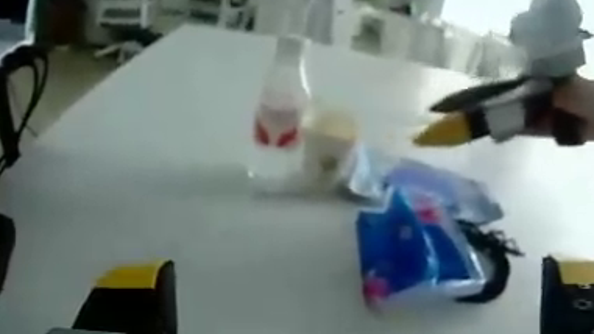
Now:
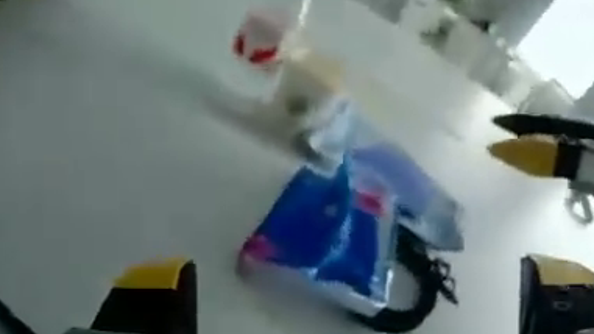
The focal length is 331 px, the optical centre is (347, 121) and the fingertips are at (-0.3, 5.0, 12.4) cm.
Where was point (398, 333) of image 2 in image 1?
[493, 297]
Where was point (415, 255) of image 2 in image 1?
[475, 235]
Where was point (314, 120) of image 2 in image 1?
[345, 169]
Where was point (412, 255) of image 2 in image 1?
[473, 236]
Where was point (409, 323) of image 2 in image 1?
[499, 286]
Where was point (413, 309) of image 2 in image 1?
[497, 275]
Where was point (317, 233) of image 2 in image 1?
[409, 254]
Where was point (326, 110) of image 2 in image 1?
[350, 156]
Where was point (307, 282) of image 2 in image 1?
[428, 291]
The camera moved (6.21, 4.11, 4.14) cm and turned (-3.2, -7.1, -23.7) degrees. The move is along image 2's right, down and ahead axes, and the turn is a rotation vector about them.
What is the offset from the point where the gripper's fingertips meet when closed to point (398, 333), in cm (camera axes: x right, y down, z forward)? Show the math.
Same point in image 1: (493, 297)
Lens distortion: too large to triangulate
Estimated depth ≈ 23.5 cm
Right of the camera ≈ 4.3 cm
Down from the camera ≈ 17.7 cm
From the fingertips = (right, down, depth) − fingertips = (4.3, 17.7, 23.5) − (-0.3, 5.0, 12.4) = (4.6, 12.7, 11.1) cm
Between the fingers? no
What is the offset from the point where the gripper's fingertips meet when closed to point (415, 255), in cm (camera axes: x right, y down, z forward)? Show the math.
Same point in image 1: (475, 235)
Lens distortion: too large to triangulate
Estimated depth ≈ 30.9 cm
Right of the camera ≈ 6.9 cm
Down from the camera ≈ 13.4 cm
From the fingertips = (right, down, depth) − fingertips = (6.9, 13.4, 30.9) − (-0.3, 5.0, 12.4) = (7.2, 8.4, 18.5) cm
Between the fingers? no
